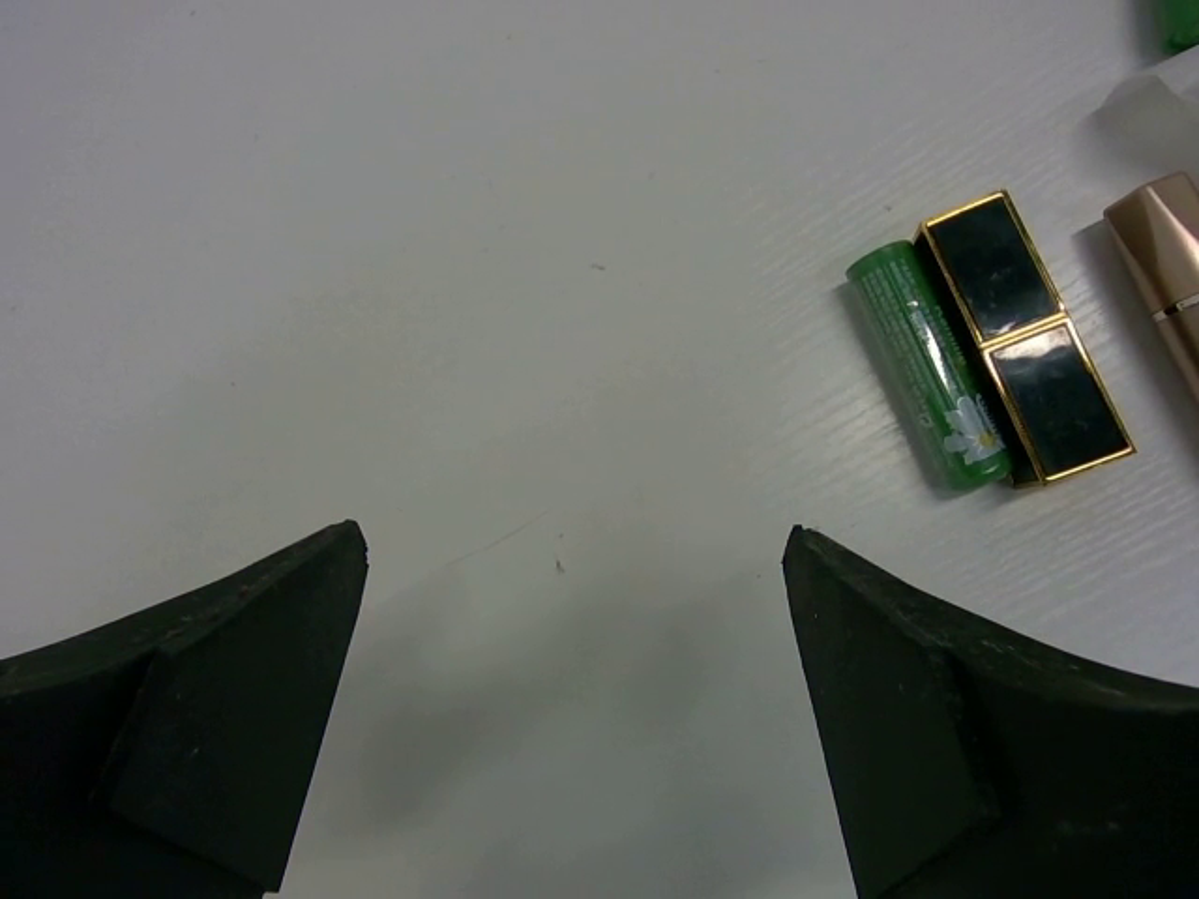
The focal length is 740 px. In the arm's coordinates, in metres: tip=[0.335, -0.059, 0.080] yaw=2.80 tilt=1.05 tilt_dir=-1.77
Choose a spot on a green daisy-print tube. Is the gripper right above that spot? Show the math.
Green daisy-print tube: at (939, 388)
Going straight down, the gripper lands at: (643, 550)
Offset right in the image ≈ 0.082 m
Offset up in the image ≈ 0.040 m
Image right, in the arm's axes = (cos(yaw), sin(yaw)) = (cos(2.80), sin(2.80)) = (-0.942, 0.335)
Image up, in the arm's axes = (-sin(yaw), cos(yaw)) = (-0.335, -0.942)
Move = offset right * image right + offset up * image up = 0.082 * (-0.942, 0.335) + 0.040 * (-0.335, -0.942) = (-0.091, -0.010) m
Goal = tip + move = (0.335, -0.059) + (-0.091, -0.010) = (0.244, -0.069) m
Length of the move = sqrt((-0.091)^2 + (-0.010)^2) = 0.092 m
Lined up (within 0.02 m)? 0.092 >= 0.02, so no
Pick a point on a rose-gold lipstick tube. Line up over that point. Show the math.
Rose-gold lipstick tube: at (1154, 220)
Going straight down, the gripper lands at: (643, 550)
Offset right in the image ≈ 0.135 m
Offset up in the image ≈ 0.079 m
Image right, in the arm's axes = (cos(yaw), sin(yaw)) = (cos(2.80), sin(2.80)) = (-0.942, 0.335)
Image up, in the arm's axes = (-sin(yaw), cos(yaw)) = (-0.335, -0.942)
Move = offset right * image right + offset up * image up = 0.135 * (-0.942, 0.335) + 0.079 * (-0.335, -0.942) = (-0.154, -0.029) m
Goal = tip + move = (0.335, -0.059) + (-0.154, -0.029) = (0.181, -0.088) m
Length of the move = sqrt((-0.154)^2 + (-0.029)^2) = 0.157 m
Lined up to begin with (within 0.02 m)? 0.157 >= 0.02, so no
